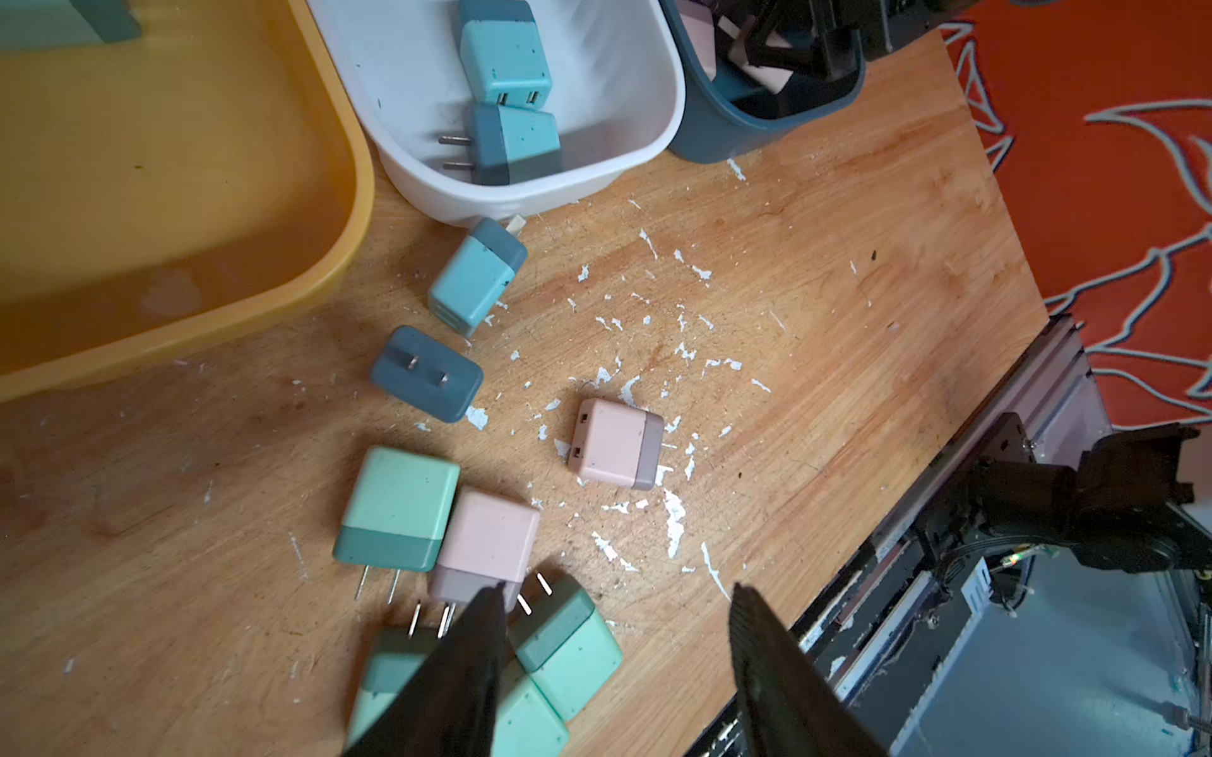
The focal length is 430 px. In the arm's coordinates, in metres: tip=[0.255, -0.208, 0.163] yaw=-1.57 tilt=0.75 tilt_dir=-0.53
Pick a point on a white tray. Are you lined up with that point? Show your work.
White tray: at (616, 101)
Spot straight below the gripper: (506, 519)
Gap right in the picture ~ 0.060 m
Gap up in the picture ~ 0.231 m
Picture right, in the arm's axes = (cos(yaw), sin(yaw)) = (cos(-1.57), sin(-1.57)) = (0.001, -1.000)
Picture up, in the arm's axes = (-sin(yaw), cos(yaw)) = (1.000, 0.001)
Move = gap right * picture right + gap up * picture up = 0.060 * (0.001, -1.000) + 0.231 * (1.000, 0.001) = (0.231, -0.060) m
New position = tip + move = (0.255, -0.208) + (0.231, -0.060) = (0.486, -0.268) m
Length of the move = sqrt(0.231**2 + (-0.060)**2) = 0.239 m
Lined up (within 0.02 m)? 0.239 >= 0.02, so no
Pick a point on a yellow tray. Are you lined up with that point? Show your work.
Yellow tray: at (187, 177)
Spot straight below the gripper: (506, 519)
Gap right in the picture ~ -0.140 m
Gap up in the picture ~ 0.141 m
Picture right, in the arm's axes = (cos(yaw), sin(yaw)) = (cos(-1.57), sin(-1.57)) = (0.001, -1.000)
Picture up, in the arm's axes = (-sin(yaw), cos(yaw)) = (1.000, 0.001)
Move = gap right * picture right + gap up * picture up = -0.140 * (0.001, -1.000) + 0.141 * (1.000, 0.001) = (0.141, 0.140) m
New position = tip + move = (0.255, -0.208) + (0.141, 0.140) = (0.396, -0.068) m
Length of the move = sqrt(0.141**2 + 0.140**2) = 0.199 m
Lined up (within 0.02 m)? 0.199 >= 0.02, so no
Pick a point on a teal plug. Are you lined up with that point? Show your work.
Teal plug: at (481, 269)
Spot straight below the gripper: (506, 519)
Gap right in the picture ~ -0.019 m
Gap up in the picture ~ 0.108 m
Picture right, in the arm's axes = (cos(yaw), sin(yaw)) = (cos(-1.57), sin(-1.57)) = (0.001, -1.000)
Picture up, in the arm's axes = (-sin(yaw), cos(yaw)) = (1.000, 0.001)
Move = gap right * picture right + gap up * picture up = -0.019 * (0.001, -1.000) + 0.108 * (1.000, 0.001) = (0.108, 0.019) m
New position = tip + move = (0.255, -0.208) + (0.108, 0.019) = (0.363, -0.189) m
Length of the move = sqrt(0.108**2 + 0.019**2) = 0.110 m
Lined up (within 0.02 m)? 0.110 >= 0.02, so no
